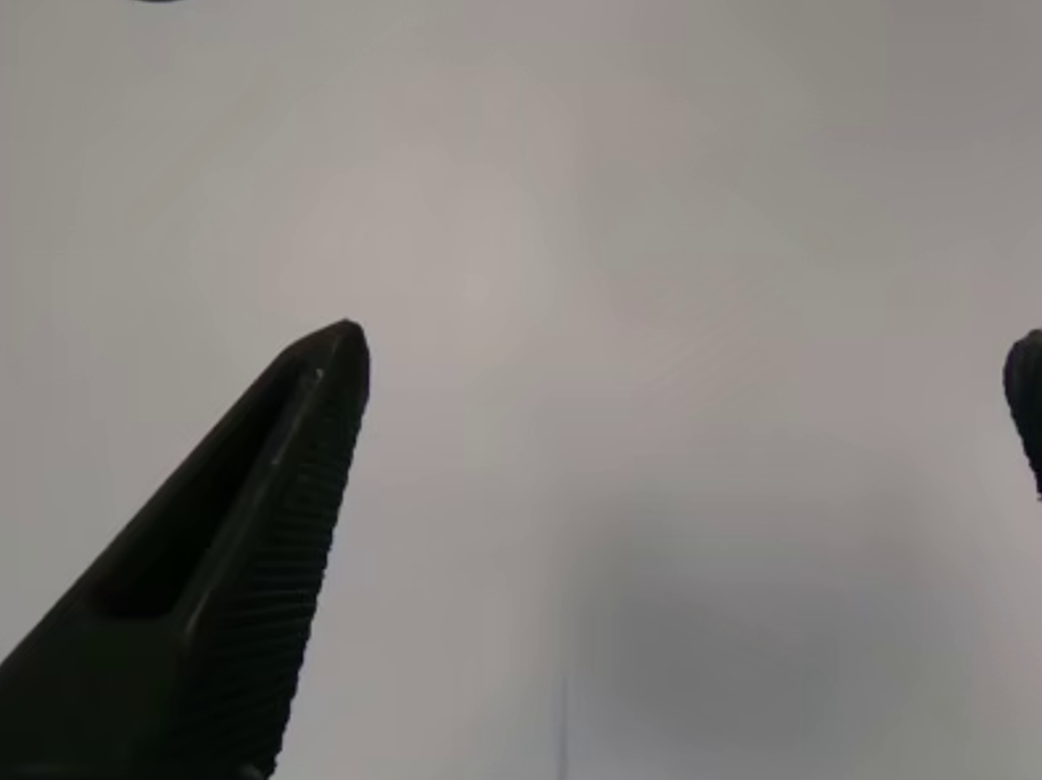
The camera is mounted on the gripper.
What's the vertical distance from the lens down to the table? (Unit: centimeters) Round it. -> Approx. 29 cm.
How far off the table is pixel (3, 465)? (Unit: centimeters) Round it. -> Approx. 0 cm.
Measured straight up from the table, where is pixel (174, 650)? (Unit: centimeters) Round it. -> Approx. 22 cm.
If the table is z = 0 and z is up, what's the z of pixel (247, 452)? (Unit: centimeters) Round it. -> Approx. 20 cm.
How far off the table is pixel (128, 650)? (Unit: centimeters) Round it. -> Approx. 22 cm.
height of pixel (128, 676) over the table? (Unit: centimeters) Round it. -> Approx. 22 cm.
